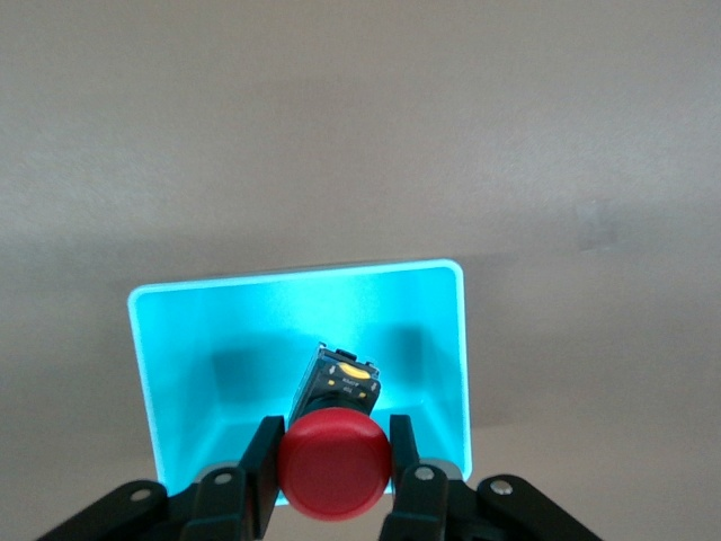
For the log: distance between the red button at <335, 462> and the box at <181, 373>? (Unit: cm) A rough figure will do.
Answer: 11 centimetres
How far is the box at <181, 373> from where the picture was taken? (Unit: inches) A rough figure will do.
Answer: 8 inches
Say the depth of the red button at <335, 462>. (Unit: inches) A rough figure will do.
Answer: 5 inches
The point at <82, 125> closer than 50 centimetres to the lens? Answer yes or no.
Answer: Yes
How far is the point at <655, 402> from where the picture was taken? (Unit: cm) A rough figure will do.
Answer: 28 centimetres
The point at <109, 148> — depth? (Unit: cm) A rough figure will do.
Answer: 24 centimetres
